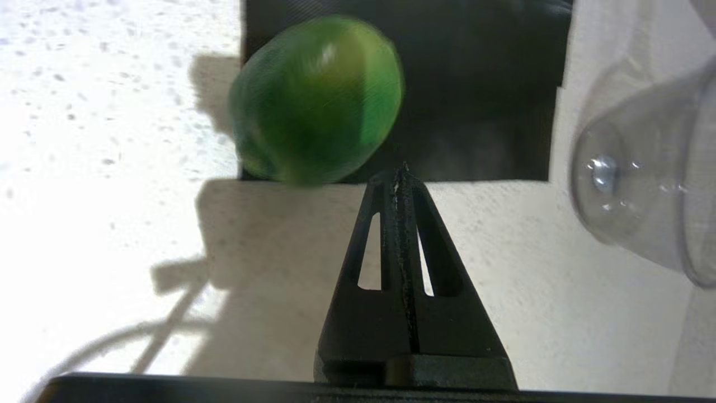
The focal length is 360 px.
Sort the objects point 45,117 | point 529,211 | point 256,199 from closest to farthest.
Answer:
point 45,117 < point 256,199 < point 529,211

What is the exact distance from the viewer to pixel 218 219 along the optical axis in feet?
0.595

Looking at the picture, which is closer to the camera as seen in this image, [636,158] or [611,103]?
[636,158]

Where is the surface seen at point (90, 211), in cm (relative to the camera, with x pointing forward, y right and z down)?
(15.5, -11.7, 0.4)

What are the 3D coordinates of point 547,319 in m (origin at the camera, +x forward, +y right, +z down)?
(0.325, 0.171, 0.105)

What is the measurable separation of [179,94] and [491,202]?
218 millimetres

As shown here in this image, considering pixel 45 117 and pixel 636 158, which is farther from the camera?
pixel 636 158

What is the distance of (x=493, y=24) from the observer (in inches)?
9.99

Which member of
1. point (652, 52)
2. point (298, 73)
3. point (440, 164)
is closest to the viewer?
point (298, 73)

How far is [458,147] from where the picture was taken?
252 mm

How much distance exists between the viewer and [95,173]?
15.5cm

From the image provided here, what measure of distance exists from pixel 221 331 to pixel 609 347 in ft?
1.336

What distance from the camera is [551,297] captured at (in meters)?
0.325

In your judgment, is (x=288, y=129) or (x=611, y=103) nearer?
(x=288, y=129)

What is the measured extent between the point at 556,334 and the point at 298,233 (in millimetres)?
278

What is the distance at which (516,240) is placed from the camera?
293 mm

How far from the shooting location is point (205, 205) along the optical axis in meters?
0.177

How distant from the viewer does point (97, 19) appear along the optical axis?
5.87 inches

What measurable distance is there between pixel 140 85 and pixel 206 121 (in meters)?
0.030

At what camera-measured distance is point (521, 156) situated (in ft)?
0.931

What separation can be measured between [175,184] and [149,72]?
51 millimetres

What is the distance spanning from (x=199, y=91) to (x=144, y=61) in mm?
25

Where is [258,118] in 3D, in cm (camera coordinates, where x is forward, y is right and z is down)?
(12.5, -3.5, -2.9)
